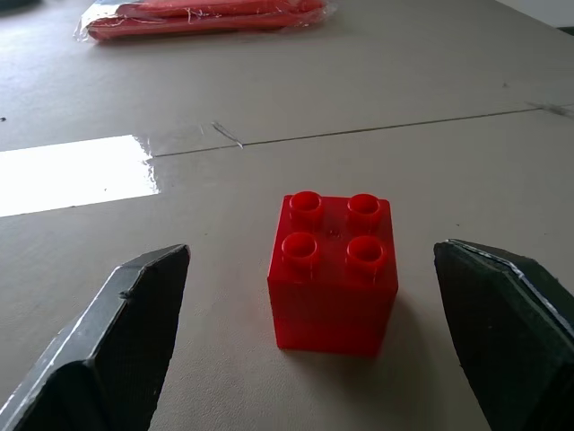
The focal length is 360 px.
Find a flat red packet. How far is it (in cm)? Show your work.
Location: (206, 15)
Opposite edges: (79, 21), (319, 21)
Size in the image = 319 - 79 = 240 px
Physical size ≈ 21.1 cm
Distance from the camera = focal length · physical size / size in the image = 360 · 21.1 / 240 = 31.7 cm
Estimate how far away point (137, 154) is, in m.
0.196
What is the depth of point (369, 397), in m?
0.105
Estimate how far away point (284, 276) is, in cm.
9.4
